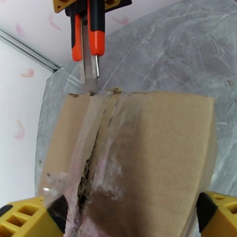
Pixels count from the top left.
Query: From the tips of the fingers, how far forward along the approach axis is the express box at (156, 148)? (Unit: mm) Roughly is fine. Digits only.
Result: 11
Query: Find the gripper displacement, left-right and up-down in the camera view, that aligns it with the express box at (156, 148). (Unit: mm) Roughly is fine.
Result: right 10 / up 33
Query: The cutter at (92, 35) is the target. How far do I shift sideways and vertically to align? (Unit: mm) Roughly is fine.
Result: left 34 / up 93
Query: How much further along its pointing direction must the tool tip go to reach the level of the cutter at (92, 35)? (Unit: mm) Roughly is fine. Digits only.
Result: 72
